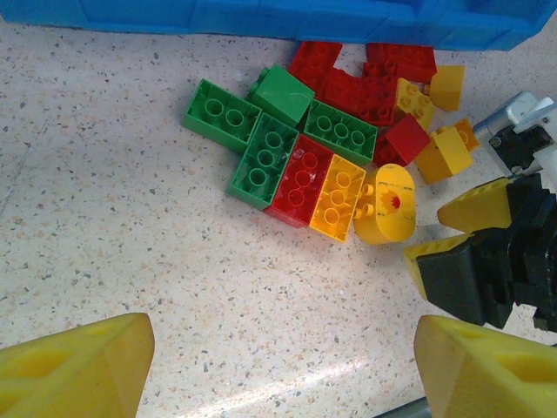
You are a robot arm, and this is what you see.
**Question:** To back away from the blue tray at pixel <476, 25>, should the gripper move toward the right or left side of the image?
**Answer:** Left.

**Question:** Would shifting the sorted green brick at pixel <345, 134> a little to the right in the picture bring it closer to the studs-up green brick at pixel <221, 117> there?
**Answer:** No.

